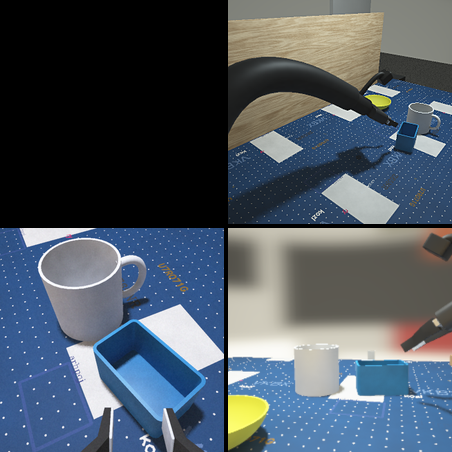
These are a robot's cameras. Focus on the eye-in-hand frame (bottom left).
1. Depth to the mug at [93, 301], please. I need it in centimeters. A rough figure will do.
Roughly 24 centimeters from the viewpoint.
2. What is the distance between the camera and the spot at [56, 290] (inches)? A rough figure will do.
It's roughly 9 inches from the lens.
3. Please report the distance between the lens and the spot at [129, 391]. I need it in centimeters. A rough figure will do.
19 centimeters from the camera.
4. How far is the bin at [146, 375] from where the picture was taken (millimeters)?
Approximately 259 millimeters.
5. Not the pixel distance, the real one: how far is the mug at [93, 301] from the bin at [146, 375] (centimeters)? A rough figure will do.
About 10 centimeters apart.
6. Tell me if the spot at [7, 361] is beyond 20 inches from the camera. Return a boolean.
False
